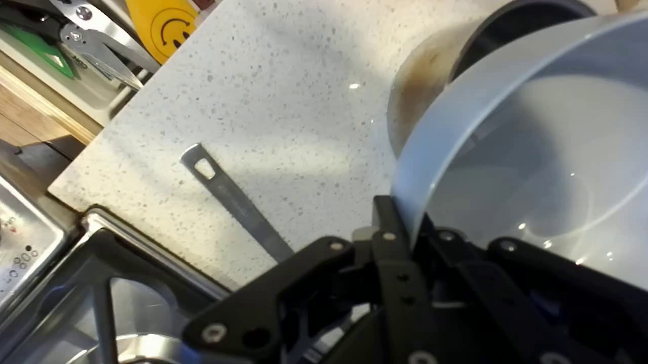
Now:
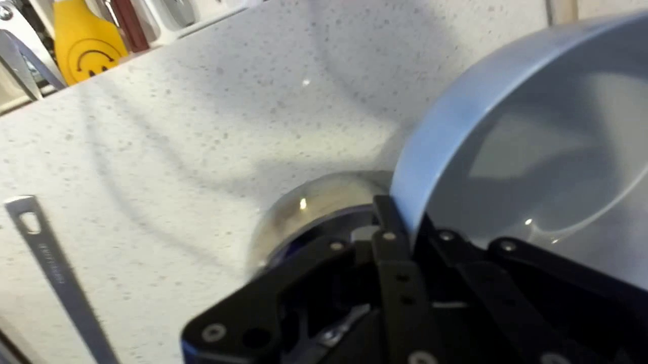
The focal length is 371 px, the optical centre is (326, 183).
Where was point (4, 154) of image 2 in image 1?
[164, 114]
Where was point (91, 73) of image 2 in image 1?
[176, 42]
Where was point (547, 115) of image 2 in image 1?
out of view
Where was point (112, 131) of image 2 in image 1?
[242, 59]
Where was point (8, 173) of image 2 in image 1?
[172, 130]
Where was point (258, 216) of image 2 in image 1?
[382, 97]
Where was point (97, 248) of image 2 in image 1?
[264, 175]
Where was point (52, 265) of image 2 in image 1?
[233, 203]
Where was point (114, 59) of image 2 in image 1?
[190, 23]
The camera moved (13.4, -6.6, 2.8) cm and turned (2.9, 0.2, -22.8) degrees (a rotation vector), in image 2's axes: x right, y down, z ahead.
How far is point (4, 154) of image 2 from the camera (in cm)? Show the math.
In image 1: (164, 114)
Lens distortion: small
Corrected for the turn = (164, 114) rotated by (-2.9, -0.2, 22.8) degrees = (200, 76)
Disparity in x = 200 - 4 = 196 px
Pixels from centre = 200 - 326 = -126 px
Depth = (focal length * move right - pixels from centre * move ahead) / disparity = (371 * 13.4 - (-126) * 2.8) / 196 = (4971.4 - (-352.8)) / 196 = 5324.2 / 196 = 27.2 cm
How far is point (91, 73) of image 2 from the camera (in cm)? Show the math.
In image 1: (176, 42)
Lens distortion: small
Corrected for the turn = (176, 42) rotated by (-2.9, -0.2, 22.8) degrees = (239, 16)
Disparity in x = 239 - 91 = 148 px
Pixels from centre = 239 - 326 = -87 px
Depth = (focal length * move right - pixels from centre * move ahead) / disparity = (371 * 13.4 - (-87) * 2.8) / 148 = (4971.4 - (-243.6)) / 148 = 5215 / 148 = 35.2 cm
